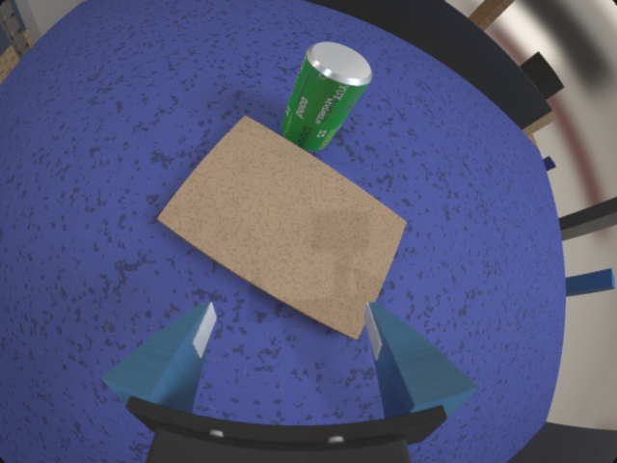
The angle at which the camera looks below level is 68 deg.
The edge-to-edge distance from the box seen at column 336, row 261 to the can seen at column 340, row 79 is 1.6 centimeters.
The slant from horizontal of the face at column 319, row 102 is 90 deg.
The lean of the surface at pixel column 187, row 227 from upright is 90 deg.
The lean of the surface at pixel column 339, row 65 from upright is 90 deg.
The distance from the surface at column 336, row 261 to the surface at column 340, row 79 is 16.6 centimeters.
